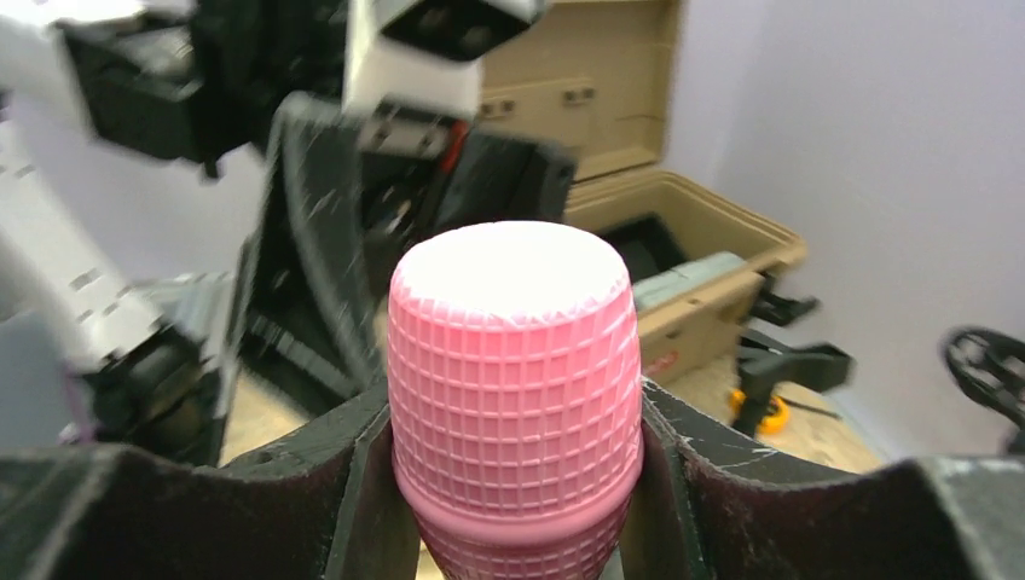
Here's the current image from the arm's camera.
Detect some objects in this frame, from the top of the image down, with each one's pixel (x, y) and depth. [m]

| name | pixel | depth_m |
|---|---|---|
| tan plastic tool case | [592, 77] | 0.655 |
| orange round object | [779, 415] | 0.610 |

